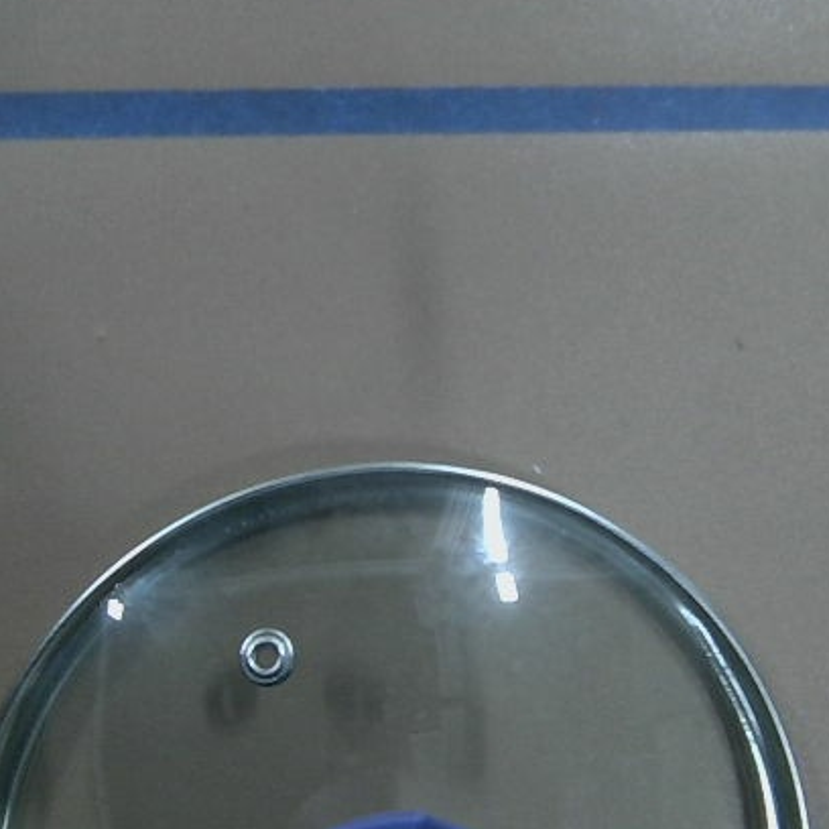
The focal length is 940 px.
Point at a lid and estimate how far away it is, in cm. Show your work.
Position in the image: (338, 647)
Edge pixels: (5, 712), (773, 712)
Size in pixels = 773 - 5 = 768 px
Actual size ≈ 16.0 cm
Distance from the camera = focal length × actual size / size in pixels = 940 × 16.0 / 768 = 19.6 cm
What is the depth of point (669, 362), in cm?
20.4
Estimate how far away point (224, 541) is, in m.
0.195
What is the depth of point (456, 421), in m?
0.201
